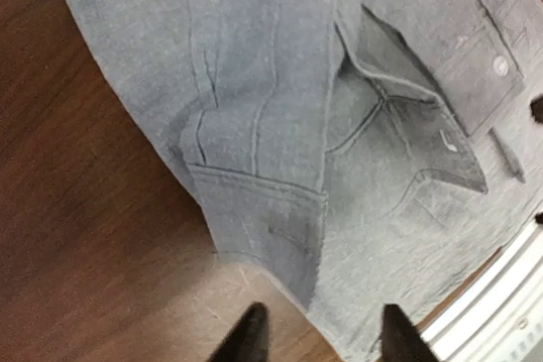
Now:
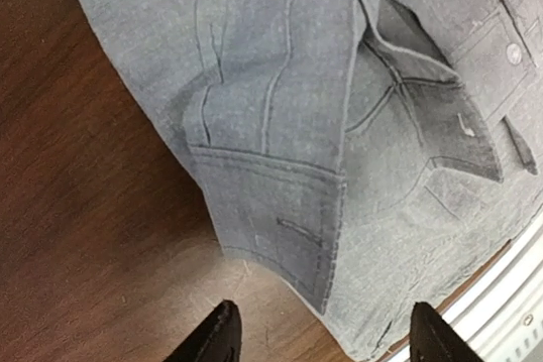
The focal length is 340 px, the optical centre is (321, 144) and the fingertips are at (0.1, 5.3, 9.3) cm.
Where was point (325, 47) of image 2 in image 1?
[305, 79]
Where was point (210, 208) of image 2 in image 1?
[207, 218]
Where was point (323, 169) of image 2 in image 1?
[307, 190]
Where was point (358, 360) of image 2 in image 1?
out of view
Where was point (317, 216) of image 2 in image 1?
[303, 228]
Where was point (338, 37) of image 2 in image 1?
[317, 69]
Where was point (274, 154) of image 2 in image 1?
[263, 175]
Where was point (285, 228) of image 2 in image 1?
[276, 236]
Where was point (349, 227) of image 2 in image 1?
[339, 238]
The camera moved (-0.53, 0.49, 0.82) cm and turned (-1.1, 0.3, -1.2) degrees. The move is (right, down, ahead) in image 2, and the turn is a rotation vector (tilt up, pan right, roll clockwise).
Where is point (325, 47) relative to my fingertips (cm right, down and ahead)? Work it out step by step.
Match in image 1: (305, 79)
Lens distortion: small
With the camera's turn undone = (305, 79) rotated by (1.1, -0.3, 1.2) degrees = (305, 72)
Disparity in y = 72 - 47 = 25 px
Pixels from centre = 72 - 144 = -72 px
Depth = (focal length * move down - pixels from centre * move ahead) / disparity = (340 * 0.49 - (-72) * 0.82) / 25 = (166.6 - (-59.04)) / 25 = 225.64 / 25 = 9.0 cm
Right of the camera = (x - centre x) * depth / focal length = (325 - 321) * 9.0 / 340 = 0.1 cm
Down from the camera = (y - centre y) * depth / focal length = (47 - 144) * 9.0 / 340 = -2.6 cm
Offset = (right, down, depth) - fingertips = (0.1, -2.6, 9.0) - (0.1, 5.3, 9.3) = (0.0, -7.9, -0.3) cm
If I closed now, would that point be between the fingertips? no
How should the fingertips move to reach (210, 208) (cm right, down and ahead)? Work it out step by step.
Match in image 1: (207, 218)
Lens distortion: small
With the camera's turn undone = (207, 218) rotated by (1.1, -0.3, 1.2) degrees = (204, 209)
Disparity in x = 204 - 210 = -6 px, too small to triangulate
Depth ≈ 12.2 cm
Right of the camera ≈ -4.2 cm
Down from the camera ≈ 2.4 cm
Offset = (right, down, depth) - fingertips = (-4.2, 2.4, 12.2) - (0.1, 5.3, 9.3) = (-4.3, -2.9, 2.9) cm
If I closed now, would that point be between the fingertips? no
